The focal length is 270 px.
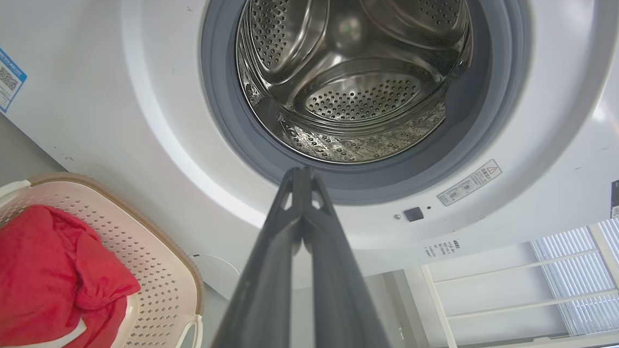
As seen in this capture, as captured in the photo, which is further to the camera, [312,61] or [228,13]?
[312,61]

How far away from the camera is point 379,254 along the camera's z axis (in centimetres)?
43.3

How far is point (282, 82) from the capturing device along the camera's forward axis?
0.701m

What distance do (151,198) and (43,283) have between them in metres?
0.166

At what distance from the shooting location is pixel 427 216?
1.294ft

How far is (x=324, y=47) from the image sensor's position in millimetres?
627

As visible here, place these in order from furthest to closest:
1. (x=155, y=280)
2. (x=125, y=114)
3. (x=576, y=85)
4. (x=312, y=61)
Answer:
(x=312, y=61)
(x=155, y=280)
(x=125, y=114)
(x=576, y=85)

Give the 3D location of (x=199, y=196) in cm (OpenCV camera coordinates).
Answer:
(-16.9, 3.5, 41.0)

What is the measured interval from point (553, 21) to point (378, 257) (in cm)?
36.4

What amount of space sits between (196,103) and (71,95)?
0.549ft

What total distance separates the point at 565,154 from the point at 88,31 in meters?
0.543

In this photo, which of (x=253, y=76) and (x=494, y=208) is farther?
(x=253, y=76)

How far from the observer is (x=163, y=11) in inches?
10.73

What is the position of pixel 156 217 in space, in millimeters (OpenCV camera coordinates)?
(-266, 76, 465)

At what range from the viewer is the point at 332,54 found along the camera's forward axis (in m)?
0.634

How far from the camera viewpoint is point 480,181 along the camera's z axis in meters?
0.345

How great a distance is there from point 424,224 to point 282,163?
23.0 cm

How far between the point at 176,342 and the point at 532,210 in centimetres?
52.2

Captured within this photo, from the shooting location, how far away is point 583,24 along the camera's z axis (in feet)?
0.727

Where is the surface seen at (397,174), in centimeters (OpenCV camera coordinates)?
(12.4, 0.1, 37.9)

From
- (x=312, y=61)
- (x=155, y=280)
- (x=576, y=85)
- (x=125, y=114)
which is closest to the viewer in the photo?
(x=576, y=85)

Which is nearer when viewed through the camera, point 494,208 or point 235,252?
point 494,208

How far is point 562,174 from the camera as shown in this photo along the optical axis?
30.1cm
